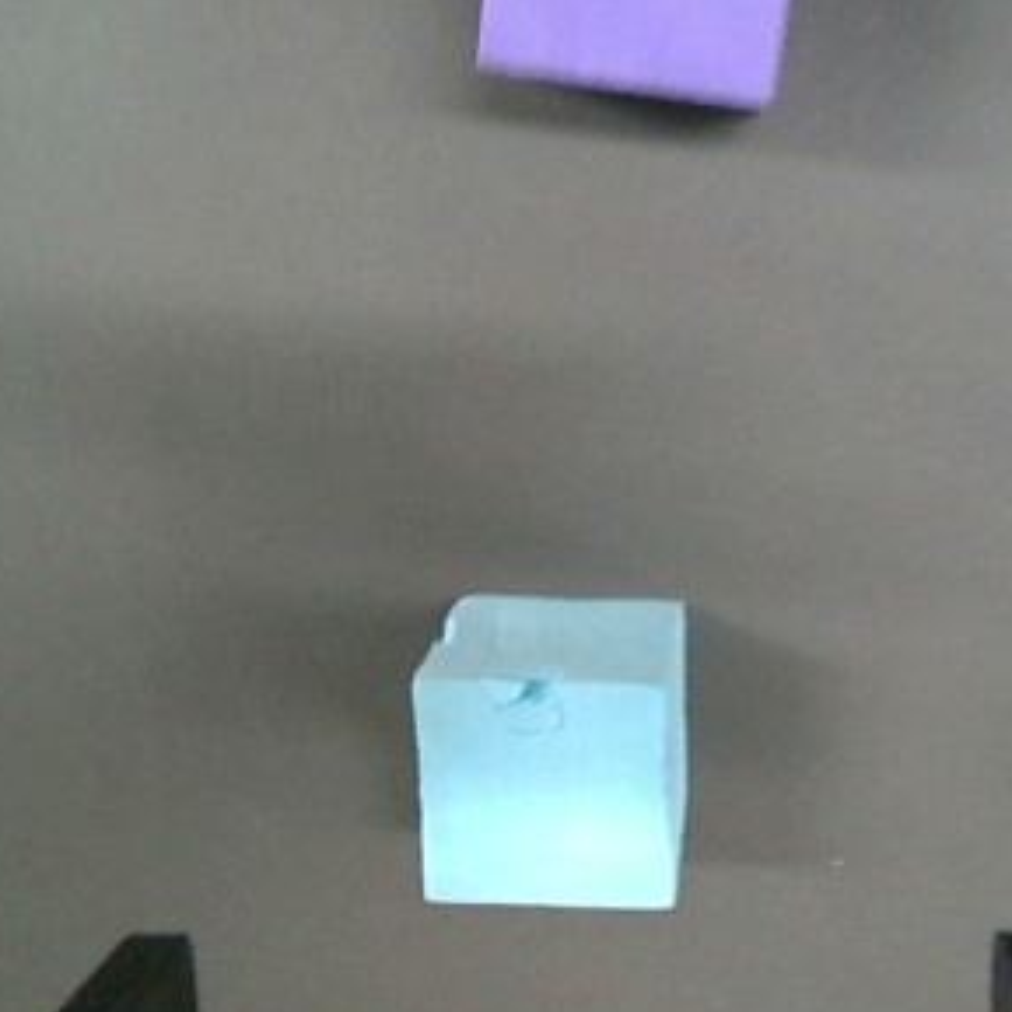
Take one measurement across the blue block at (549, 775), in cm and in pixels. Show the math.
Actual size ≈ 7.9 cm
Opposite edges: (549, 600), (549, 908)
Size in pixels = 908 - 600 = 308 px
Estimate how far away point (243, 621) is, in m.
0.376
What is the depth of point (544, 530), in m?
0.363
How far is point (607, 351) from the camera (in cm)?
35.0
